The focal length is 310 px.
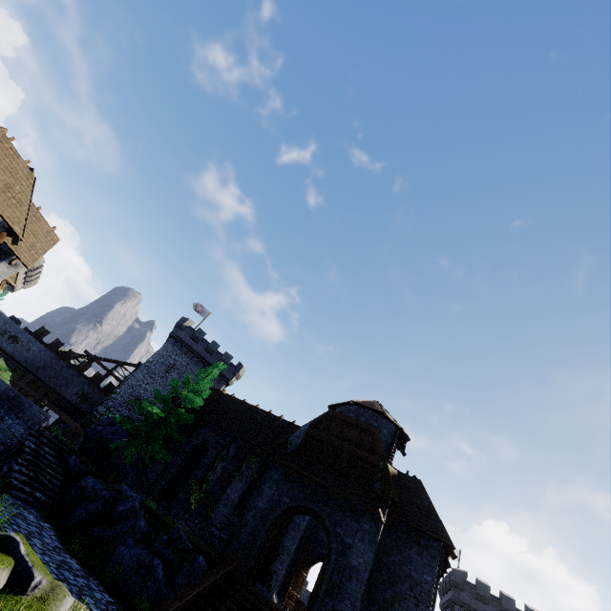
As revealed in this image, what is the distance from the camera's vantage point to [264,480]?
16.4 meters

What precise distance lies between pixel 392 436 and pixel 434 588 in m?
8.02

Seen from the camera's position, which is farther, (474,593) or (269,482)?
(474,593)

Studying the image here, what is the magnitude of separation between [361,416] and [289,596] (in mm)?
12879

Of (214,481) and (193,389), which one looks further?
(193,389)

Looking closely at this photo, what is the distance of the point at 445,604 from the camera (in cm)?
4081

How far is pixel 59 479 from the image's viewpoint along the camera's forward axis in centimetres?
1382

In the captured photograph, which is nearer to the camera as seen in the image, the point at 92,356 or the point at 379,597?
the point at 379,597

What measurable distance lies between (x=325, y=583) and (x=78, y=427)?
2956 cm

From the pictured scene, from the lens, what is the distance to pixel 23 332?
34.3m

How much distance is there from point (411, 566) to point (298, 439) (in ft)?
26.9

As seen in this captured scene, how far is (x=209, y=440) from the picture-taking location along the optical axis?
21.9m

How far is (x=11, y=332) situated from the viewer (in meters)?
33.8

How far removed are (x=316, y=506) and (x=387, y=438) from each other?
807 cm

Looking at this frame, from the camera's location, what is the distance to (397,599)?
47.6 ft

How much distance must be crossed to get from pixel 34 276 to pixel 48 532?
132 feet

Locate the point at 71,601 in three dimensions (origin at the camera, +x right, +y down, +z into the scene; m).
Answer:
(-5.00, 6.33, 6.52)

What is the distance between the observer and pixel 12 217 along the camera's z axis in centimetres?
1638

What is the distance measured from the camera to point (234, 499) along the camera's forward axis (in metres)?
18.5

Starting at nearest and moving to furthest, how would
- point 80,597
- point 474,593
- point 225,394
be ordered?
1. point 80,597
2. point 225,394
3. point 474,593

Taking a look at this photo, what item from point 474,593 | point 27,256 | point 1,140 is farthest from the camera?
point 474,593

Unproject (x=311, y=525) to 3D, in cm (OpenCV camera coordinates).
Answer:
(49, 1726, 2397)

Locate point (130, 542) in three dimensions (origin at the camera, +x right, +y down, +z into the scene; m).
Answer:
(-6.20, 8.39, 10.80)
